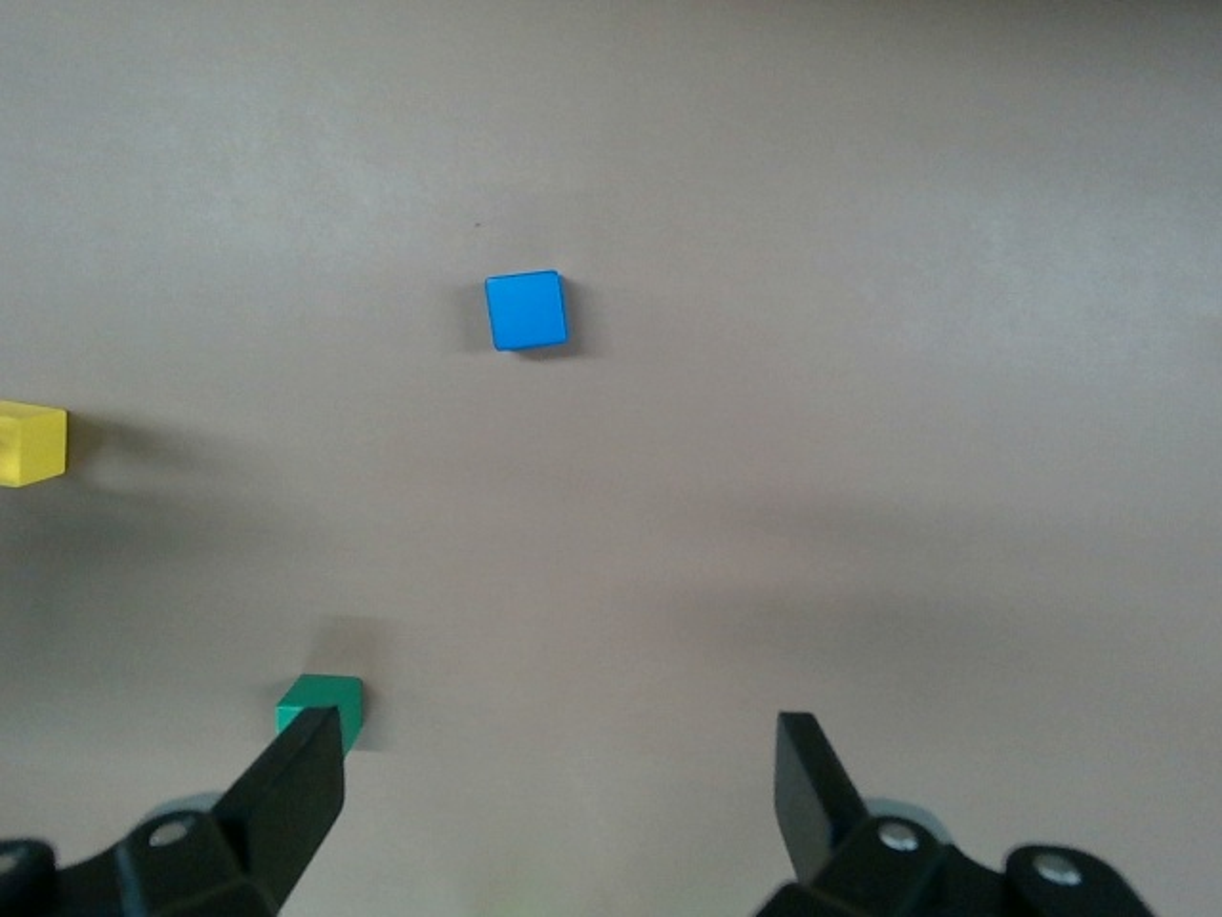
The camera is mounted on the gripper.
Q1. I'd like to know the width of the bright blue matte cube at pixel 524,300.
[a] 12.8 cm
[b] 5.2 cm
[c] 20.2 cm
[d] 8.1 cm
A1. b

Q2. Between the bright blue matte cube at pixel 524,300 and the green cube at pixel 340,692, what's closest to the camera?
[a] the bright blue matte cube
[b] the green cube
A2. a

Q3. Say the depth of the yellow block.
[a] 24.5 cm
[b] 51.7 cm
[c] 109.0 cm
[d] 230.1 cm
A3. b

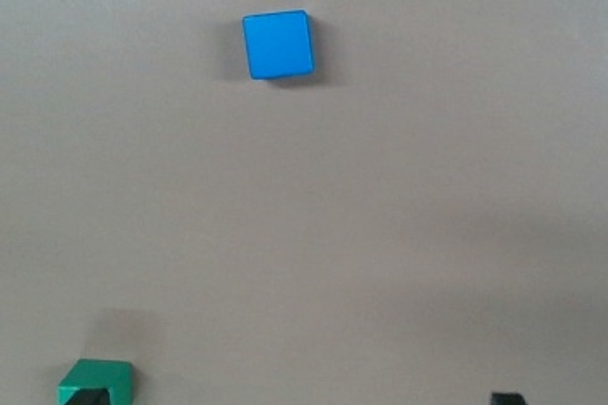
Q4. Between the green cube at pixel 110,375 and the bright blue matte cube at pixel 276,35, what's closest to the camera?
[a] the green cube
[b] the bright blue matte cube
A4. b

